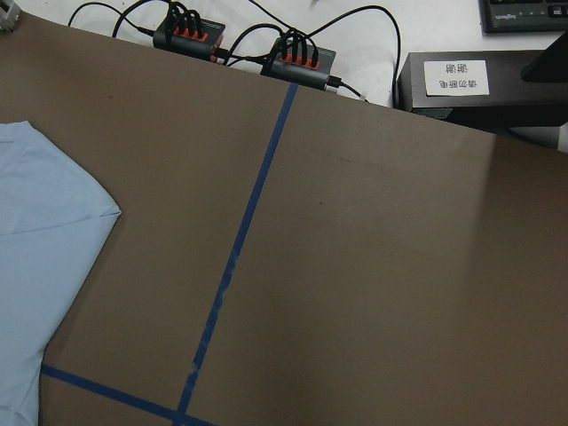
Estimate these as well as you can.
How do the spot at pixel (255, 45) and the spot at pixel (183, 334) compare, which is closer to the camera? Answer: spot at pixel (183, 334)
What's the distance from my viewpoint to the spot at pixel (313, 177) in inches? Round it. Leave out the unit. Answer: 19
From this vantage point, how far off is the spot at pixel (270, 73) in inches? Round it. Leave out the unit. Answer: 23
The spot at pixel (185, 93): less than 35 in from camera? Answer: Yes.
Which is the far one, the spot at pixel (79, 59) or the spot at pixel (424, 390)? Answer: spot at pixel (79, 59)
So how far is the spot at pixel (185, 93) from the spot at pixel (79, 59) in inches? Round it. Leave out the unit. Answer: 6
